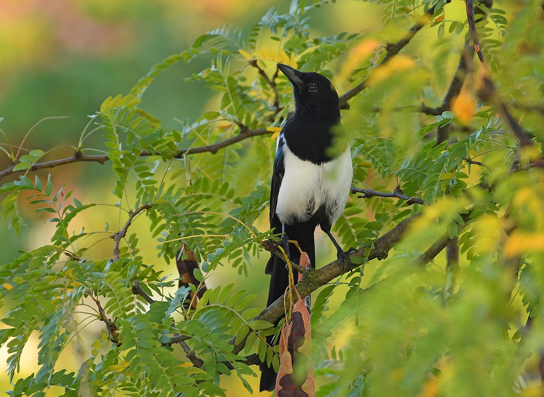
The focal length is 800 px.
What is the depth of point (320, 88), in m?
0.947
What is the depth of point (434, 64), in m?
0.531
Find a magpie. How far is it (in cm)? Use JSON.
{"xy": [306, 181], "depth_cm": 93.4}
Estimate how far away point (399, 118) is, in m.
0.544
